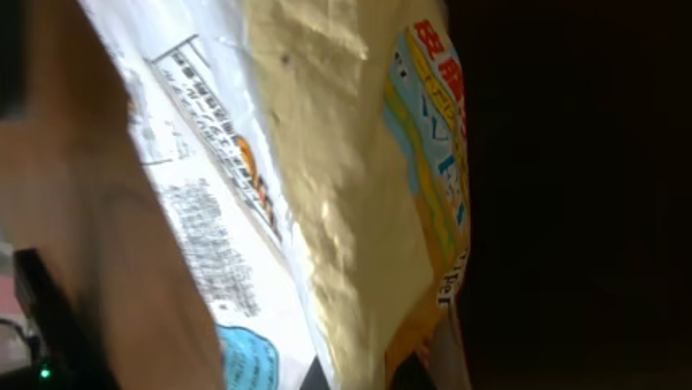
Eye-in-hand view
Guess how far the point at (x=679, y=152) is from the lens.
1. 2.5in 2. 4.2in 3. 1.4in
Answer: 2
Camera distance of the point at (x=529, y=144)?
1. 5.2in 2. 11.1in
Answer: 1
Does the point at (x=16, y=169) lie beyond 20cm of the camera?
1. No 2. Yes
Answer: 2
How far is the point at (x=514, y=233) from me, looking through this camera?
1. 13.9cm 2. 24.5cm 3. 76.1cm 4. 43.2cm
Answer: 1
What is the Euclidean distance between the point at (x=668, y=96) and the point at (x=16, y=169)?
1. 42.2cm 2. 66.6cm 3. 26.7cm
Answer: 2
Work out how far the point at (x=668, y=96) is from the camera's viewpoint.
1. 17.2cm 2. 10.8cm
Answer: 2
